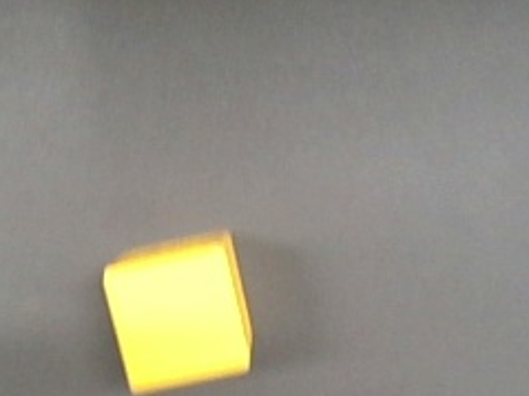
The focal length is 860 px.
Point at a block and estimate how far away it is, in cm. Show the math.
Location: (173, 293)
Opposite edges: (114, 327), (244, 299)
Size in pixels = √((244 - 114)² + (327 - 299)²) = 133 px
Real size ≈ 5.1 cm
Distance from the camera = focal length · real size / size in pixels = 860 · 5.1 / 133 = 33.0 cm
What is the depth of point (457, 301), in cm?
37.4
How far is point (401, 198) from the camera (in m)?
0.366
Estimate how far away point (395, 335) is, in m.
0.378
